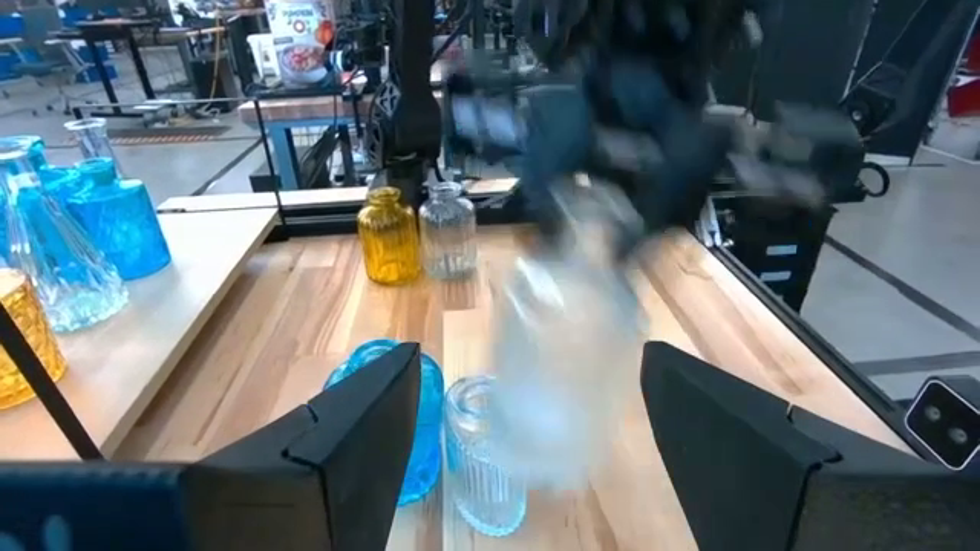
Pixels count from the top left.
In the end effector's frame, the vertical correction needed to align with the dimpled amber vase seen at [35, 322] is 8.6 cm down.
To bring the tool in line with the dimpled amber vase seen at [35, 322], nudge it left.
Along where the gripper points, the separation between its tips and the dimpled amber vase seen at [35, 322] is 20.7 cm.
